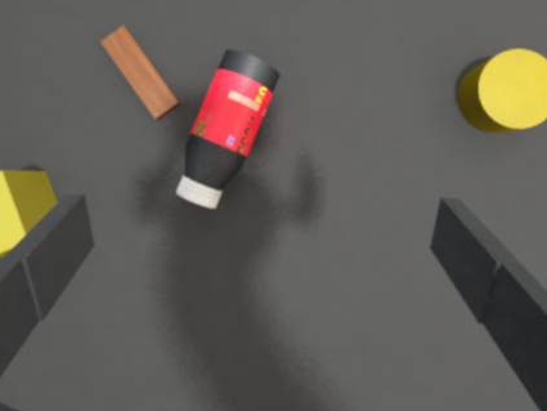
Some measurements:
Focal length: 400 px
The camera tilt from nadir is 4°.
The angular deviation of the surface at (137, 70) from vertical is 90°.
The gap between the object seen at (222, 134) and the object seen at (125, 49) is 0.024 metres.
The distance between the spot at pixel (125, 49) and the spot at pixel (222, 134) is 0.110 metres.
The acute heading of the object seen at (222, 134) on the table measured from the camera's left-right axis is 67°.
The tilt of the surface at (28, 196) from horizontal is 90°.
